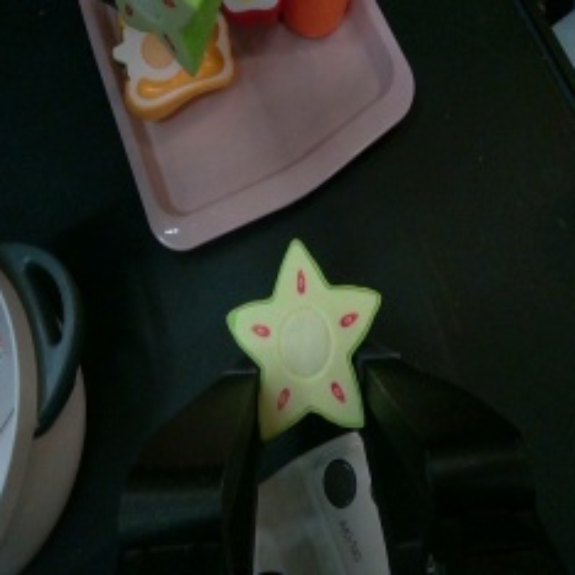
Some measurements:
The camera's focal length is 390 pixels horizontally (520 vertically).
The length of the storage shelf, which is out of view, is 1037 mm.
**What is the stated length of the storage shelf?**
1037 mm

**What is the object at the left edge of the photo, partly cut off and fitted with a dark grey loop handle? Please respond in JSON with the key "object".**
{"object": "toy cooking pot"}

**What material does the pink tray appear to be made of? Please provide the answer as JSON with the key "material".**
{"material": "plastic"}

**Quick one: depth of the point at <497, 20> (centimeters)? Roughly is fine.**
About 22 cm

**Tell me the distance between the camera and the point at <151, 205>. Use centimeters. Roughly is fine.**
About 20 cm

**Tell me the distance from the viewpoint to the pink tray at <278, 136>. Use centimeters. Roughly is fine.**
About 21 cm

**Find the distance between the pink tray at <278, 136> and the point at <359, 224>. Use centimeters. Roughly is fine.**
About 6 cm

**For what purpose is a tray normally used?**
Carrying or serving food

